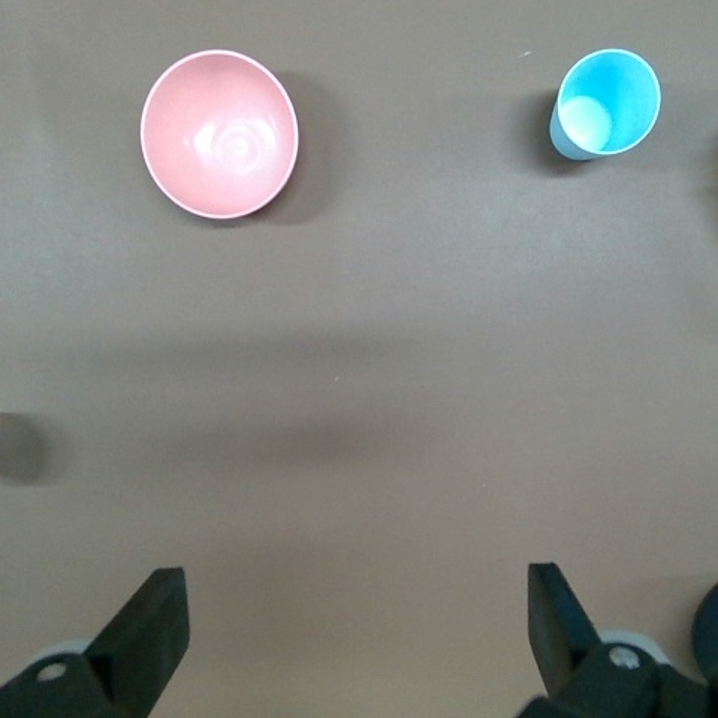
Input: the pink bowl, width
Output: Edge to edge, the pink bowl spans 13.3 cm.
